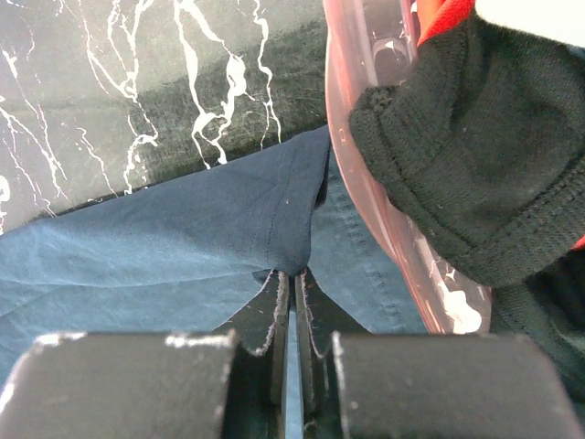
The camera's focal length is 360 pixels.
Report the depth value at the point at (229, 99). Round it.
0.21 m
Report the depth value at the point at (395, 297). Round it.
0.23 m
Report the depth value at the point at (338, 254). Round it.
0.23 m
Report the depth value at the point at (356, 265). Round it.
0.22 m
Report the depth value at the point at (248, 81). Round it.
0.20 m
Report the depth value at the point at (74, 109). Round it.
0.24 m
